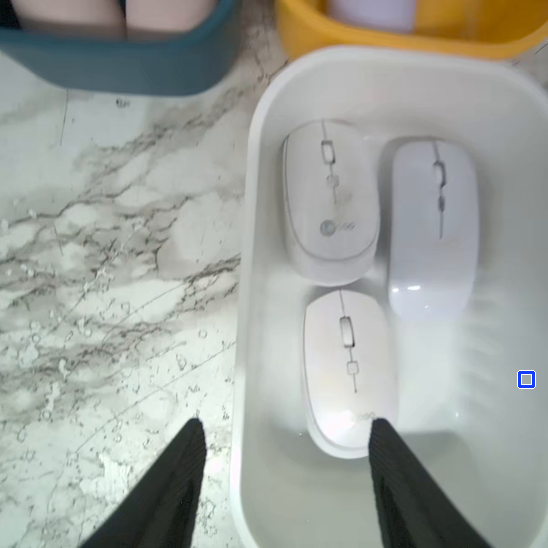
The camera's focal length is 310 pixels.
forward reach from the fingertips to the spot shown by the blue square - 7.3 cm
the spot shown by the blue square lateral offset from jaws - right: 13.8 cm
